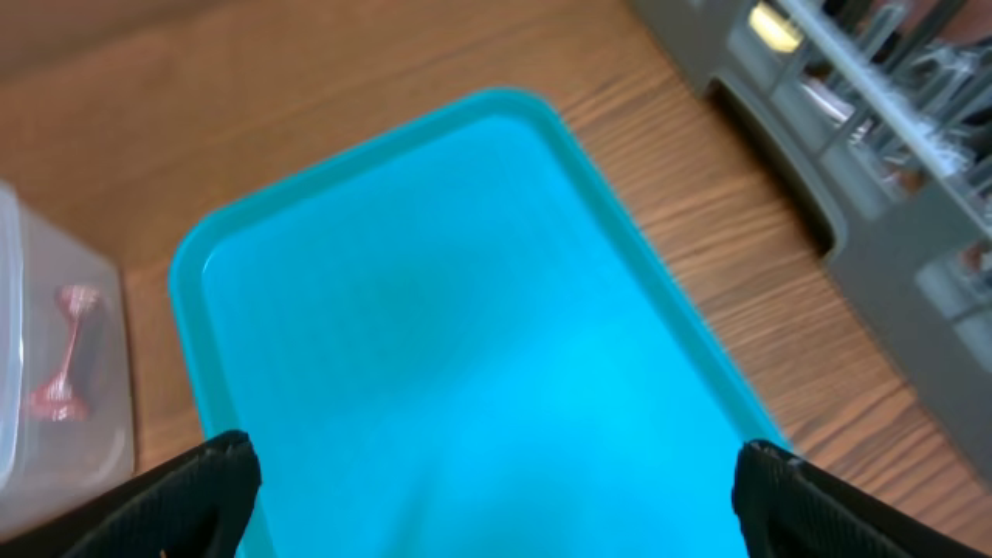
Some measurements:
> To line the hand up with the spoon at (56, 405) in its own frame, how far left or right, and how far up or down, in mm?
left by 228 millimeters / down by 99 millimeters
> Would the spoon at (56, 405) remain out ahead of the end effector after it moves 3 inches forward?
yes
